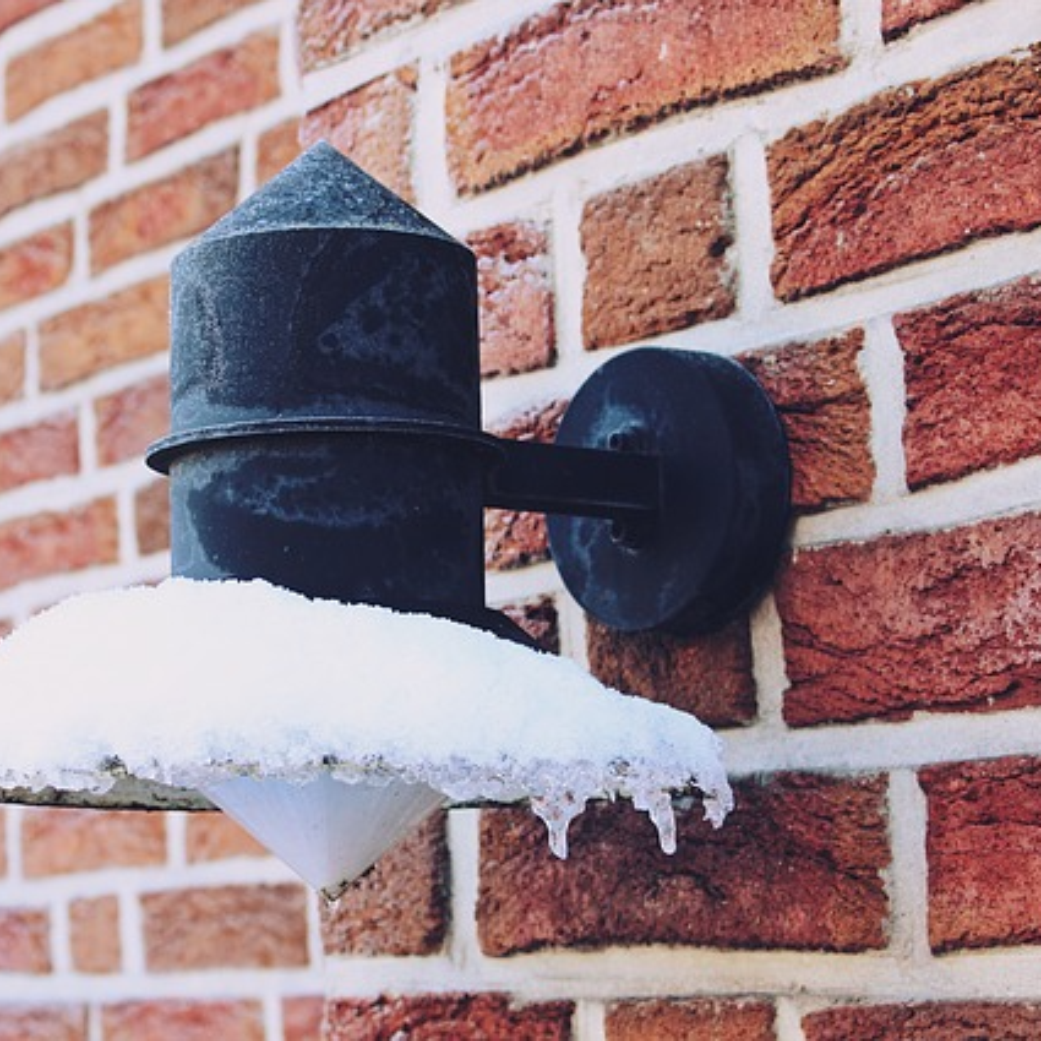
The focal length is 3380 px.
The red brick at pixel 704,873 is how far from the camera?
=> 1184 mm
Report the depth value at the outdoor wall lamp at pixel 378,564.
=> 1065 mm
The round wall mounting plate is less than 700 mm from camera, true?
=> nope
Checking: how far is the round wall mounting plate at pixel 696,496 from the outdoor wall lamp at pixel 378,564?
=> 168 mm
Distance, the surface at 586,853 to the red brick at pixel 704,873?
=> 57 mm
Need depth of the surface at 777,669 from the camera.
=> 1174 mm
